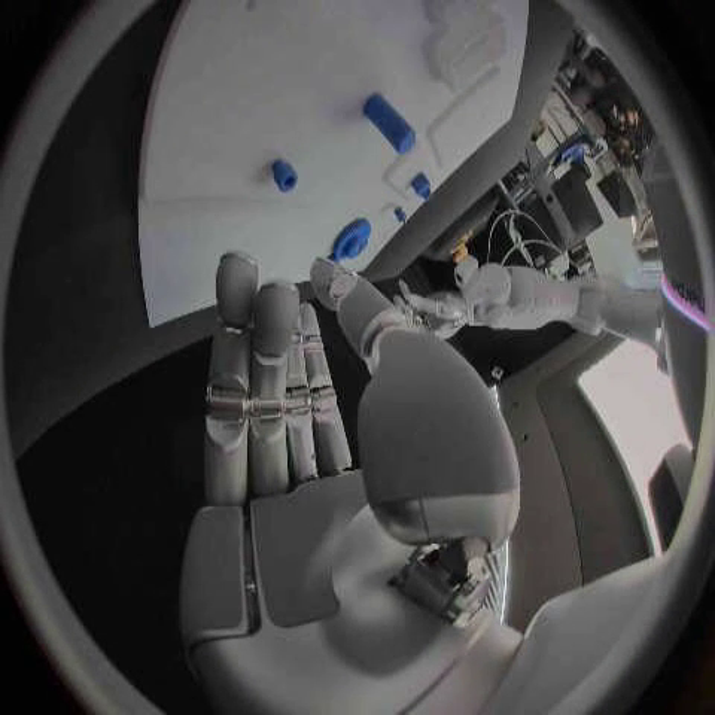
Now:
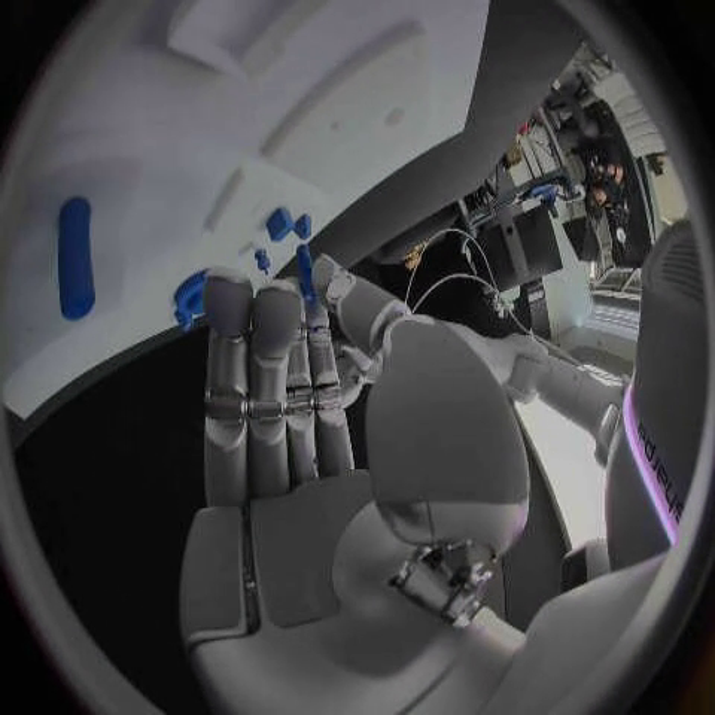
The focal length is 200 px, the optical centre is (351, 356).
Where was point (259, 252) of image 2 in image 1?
[398, 211]
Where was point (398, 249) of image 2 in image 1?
[449, 242]
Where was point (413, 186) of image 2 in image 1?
[477, 167]
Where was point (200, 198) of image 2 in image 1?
[393, 153]
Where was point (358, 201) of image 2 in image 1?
[446, 181]
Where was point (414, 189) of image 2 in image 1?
[478, 170]
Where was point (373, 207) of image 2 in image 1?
[452, 187]
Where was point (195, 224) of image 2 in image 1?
[381, 172]
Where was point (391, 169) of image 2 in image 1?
[470, 153]
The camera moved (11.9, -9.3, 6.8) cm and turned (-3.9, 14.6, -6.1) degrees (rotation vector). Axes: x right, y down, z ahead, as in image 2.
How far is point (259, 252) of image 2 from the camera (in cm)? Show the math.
Match in image 1: (398, 211)
Lens distortion: too large to triangulate
Depth ≈ 18.9 cm
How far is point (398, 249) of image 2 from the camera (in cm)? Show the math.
Match in image 1: (449, 242)
Lens distortion: too large to triangulate
Depth ≈ 132.0 cm
